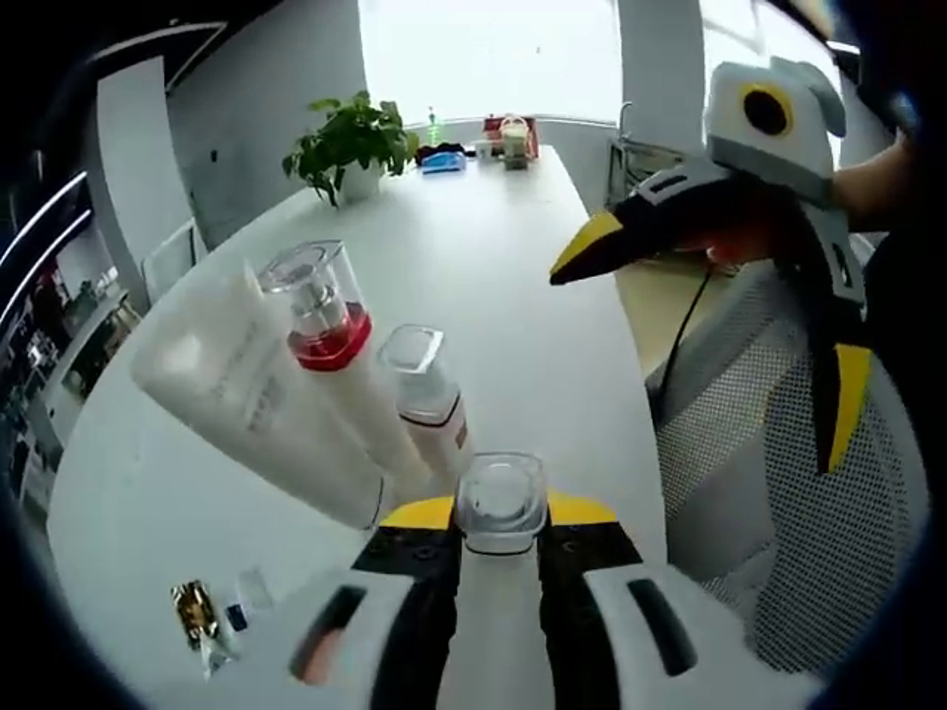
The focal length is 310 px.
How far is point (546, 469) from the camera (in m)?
0.214
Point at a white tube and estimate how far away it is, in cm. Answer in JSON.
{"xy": [215, 361], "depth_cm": 7.0}
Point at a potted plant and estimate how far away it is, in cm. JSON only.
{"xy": [363, 139], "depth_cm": 61.5}
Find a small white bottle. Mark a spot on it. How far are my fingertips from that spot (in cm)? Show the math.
Where the fingertips would meet: pixel (473, 475), depth ≈ 12.4 cm
Small white bottle: pixel (429, 400), depth ≈ 14.2 cm
Ahead = object depth - fingertip depth = 14.2 - 12.4 = 1.8 cm
Right of the fingertips ≈ -2.0 cm
Down from the fingertips ≈ -3.0 cm
Straight-line distance = sqrt(ahead^2 + right^2 + down^2) = sqrt(1.8^2 + (-2.0)^2 + (-3.0)^2) = 4.0 cm
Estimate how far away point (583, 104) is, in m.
1.545
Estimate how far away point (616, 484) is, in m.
0.199
